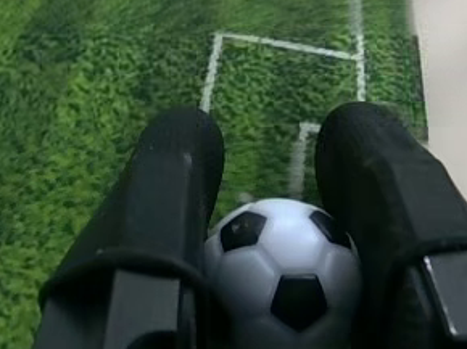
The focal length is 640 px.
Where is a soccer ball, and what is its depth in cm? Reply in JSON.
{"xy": [282, 282], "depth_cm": 7.5}
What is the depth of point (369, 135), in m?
0.083
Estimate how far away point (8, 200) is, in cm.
10.1
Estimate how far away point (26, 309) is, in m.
0.090
